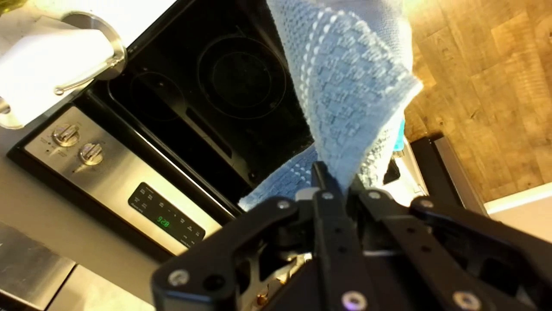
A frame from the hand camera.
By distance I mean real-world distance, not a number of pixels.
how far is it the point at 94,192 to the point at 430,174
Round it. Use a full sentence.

A string stretched from the point at 94,192 to the point at 430,174 would measure 54 inches.

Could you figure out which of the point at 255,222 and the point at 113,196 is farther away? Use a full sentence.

Between the point at 255,222 and the point at 113,196, the greater distance from the camera belongs to the point at 113,196.

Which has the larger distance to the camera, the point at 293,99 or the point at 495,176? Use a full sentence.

Between the point at 293,99 and the point at 495,176, the object deeper in the scene is the point at 495,176.

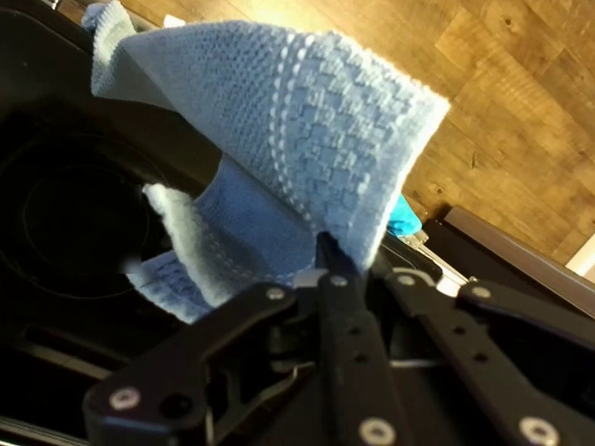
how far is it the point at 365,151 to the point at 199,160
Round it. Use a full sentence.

A string stretched from the point at 365,151 to the point at 199,160 would measure 18 inches.

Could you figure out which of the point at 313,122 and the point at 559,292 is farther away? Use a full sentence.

Between the point at 313,122 and the point at 559,292, the greater distance from the camera belongs to the point at 559,292.

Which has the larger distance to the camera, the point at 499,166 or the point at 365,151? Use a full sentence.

Between the point at 499,166 and the point at 365,151, the object deeper in the scene is the point at 499,166.

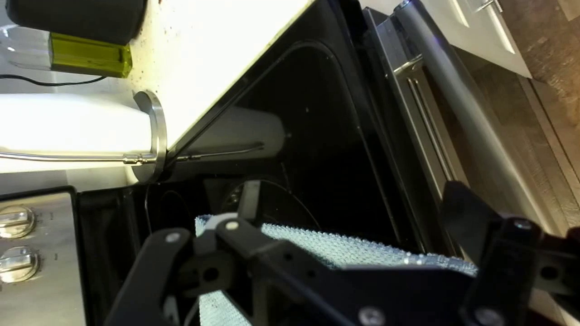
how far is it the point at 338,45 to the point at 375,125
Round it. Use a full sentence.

A string stretched from the point at 338,45 to the point at 375,125 would measure 3 inches.

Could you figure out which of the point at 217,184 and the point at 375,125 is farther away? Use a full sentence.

Between the point at 217,184 and the point at 375,125, the greater distance from the camera belongs to the point at 217,184.

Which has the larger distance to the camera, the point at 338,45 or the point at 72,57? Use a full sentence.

Between the point at 338,45 and the point at 72,57, the object deeper in the scene is the point at 72,57.

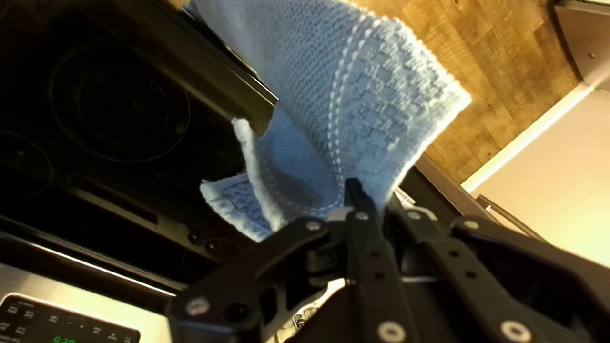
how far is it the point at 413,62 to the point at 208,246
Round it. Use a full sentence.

A string stretched from the point at 413,62 to the point at 208,246 would measure 32 inches.

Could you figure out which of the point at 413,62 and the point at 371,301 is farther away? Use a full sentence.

Between the point at 413,62 and the point at 371,301, the greater distance from the camera belongs to the point at 413,62.

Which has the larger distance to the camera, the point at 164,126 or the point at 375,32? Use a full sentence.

Between the point at 164,126 and the point at 375,32, the object deeper in the scene is the point at 164,126.

